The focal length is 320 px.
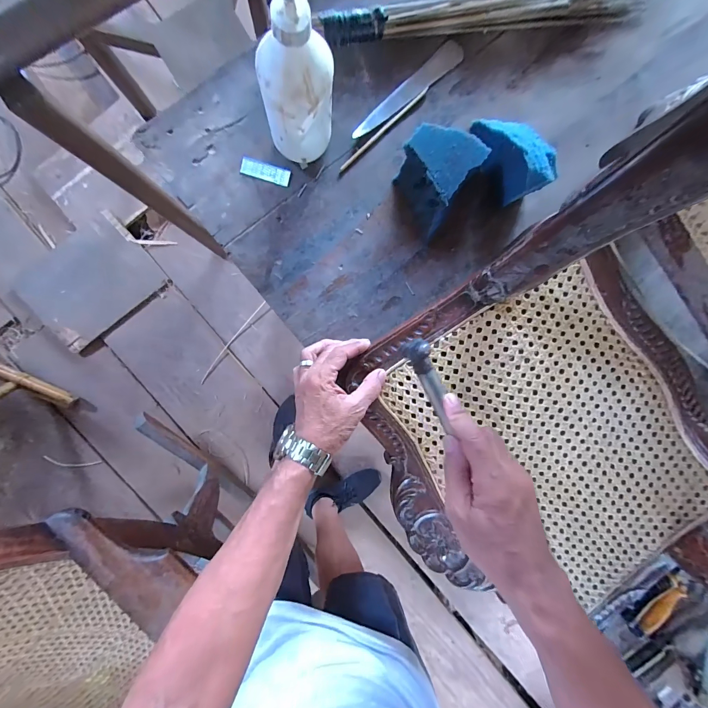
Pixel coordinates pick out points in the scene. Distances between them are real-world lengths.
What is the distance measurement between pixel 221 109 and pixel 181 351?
82.9 centimetres

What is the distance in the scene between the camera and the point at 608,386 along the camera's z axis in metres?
0.42

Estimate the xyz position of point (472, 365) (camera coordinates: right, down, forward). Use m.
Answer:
(0.151, 0.015, 0.409)

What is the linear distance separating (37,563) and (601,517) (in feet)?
2.86

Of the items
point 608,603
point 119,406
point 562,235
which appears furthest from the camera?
point 119,406

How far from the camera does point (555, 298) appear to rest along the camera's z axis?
40.3 centimetres

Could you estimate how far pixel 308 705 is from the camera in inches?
14.90

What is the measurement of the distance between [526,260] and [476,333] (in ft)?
0.41

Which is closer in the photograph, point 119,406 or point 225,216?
point 225,216

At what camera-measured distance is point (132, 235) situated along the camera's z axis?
1.03 meters

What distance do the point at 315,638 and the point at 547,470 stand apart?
39.7 cm

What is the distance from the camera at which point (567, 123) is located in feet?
1.44

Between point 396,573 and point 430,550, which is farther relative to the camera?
point 396,573

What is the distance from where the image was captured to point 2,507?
1.01 meters

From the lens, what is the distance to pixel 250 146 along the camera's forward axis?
40.3cm

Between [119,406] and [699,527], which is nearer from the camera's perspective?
[699,527]

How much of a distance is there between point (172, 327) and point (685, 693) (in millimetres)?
1376

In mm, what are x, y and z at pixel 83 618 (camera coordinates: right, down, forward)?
(-552, 540, 655)

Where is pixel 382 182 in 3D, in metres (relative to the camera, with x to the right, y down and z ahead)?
(0.037, -0.225, 0.421)

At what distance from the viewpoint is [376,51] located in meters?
0.41

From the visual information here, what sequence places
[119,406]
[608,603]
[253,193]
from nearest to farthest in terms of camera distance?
[253,193], [608,603], [119,406]

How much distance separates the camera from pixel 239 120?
39.8 cm

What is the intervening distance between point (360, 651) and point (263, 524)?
0.31m
